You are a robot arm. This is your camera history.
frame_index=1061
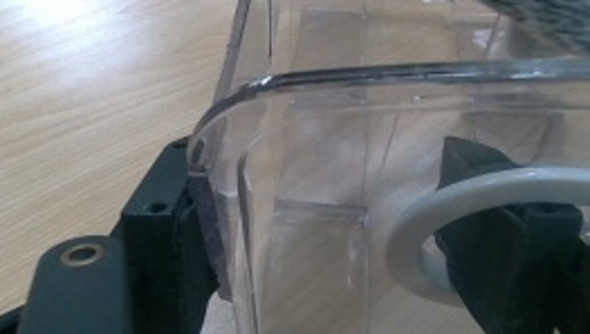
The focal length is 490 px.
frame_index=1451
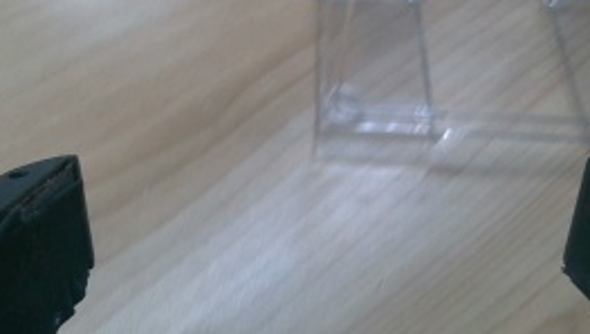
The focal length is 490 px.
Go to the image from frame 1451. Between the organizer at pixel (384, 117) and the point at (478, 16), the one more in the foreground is the organizer at pixel (384, 117).
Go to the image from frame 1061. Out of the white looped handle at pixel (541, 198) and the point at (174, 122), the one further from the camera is the point at (174, 122).
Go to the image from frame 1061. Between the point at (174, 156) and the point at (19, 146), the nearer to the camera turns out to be the point at (174, 156).
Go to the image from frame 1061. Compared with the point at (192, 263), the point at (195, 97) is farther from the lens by 176 mm.
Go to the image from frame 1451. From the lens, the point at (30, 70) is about 186 mm away.
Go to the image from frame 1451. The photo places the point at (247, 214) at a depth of 157 mm.
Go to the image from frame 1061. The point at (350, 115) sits 82 mm from the camera.
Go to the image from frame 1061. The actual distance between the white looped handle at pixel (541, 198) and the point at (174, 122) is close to 200 mm.
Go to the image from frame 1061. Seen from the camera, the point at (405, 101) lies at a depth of 79 mm.
